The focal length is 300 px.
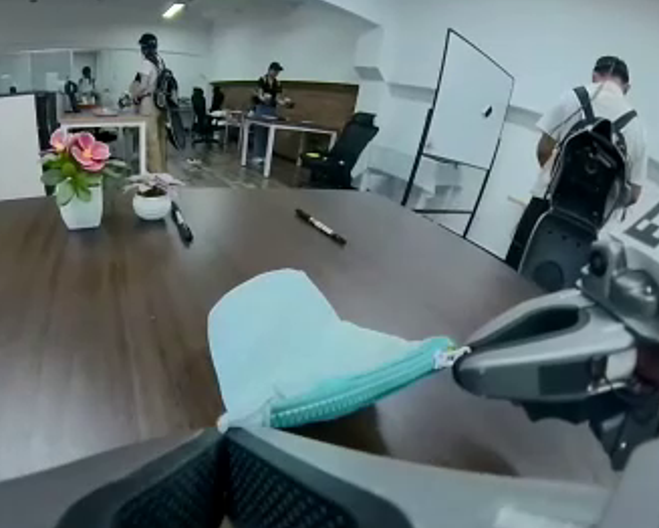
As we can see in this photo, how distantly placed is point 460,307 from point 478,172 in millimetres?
2959

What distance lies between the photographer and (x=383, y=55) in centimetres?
315.1

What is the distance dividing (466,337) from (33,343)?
1.523ft

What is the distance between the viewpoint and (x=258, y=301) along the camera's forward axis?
0.21 metres

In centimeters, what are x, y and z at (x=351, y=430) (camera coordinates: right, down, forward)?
(2.3, 12.3, 21.9)

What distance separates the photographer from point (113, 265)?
301 millimetres

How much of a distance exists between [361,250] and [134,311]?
1.227 feet

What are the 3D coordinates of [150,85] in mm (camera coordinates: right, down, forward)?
(-1467, -1657, 2177)

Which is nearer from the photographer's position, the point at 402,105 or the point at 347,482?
the point at 347,482

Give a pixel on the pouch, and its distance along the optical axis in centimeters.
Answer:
(291, 333), 20.6 centimeters

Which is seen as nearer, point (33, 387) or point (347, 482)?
point (347, 482)

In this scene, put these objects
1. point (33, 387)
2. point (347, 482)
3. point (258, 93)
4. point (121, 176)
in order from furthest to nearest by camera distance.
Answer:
point (258, 93), point (121, 176), point (33, 387), point (347, 482)

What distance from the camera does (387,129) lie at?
3356 millimetres

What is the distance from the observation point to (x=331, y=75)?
3723 mm

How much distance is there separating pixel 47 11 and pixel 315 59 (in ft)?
13.26

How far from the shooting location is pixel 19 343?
16.1 centimetres

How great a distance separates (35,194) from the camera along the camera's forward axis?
63.21 inches

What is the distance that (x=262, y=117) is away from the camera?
12.395ft
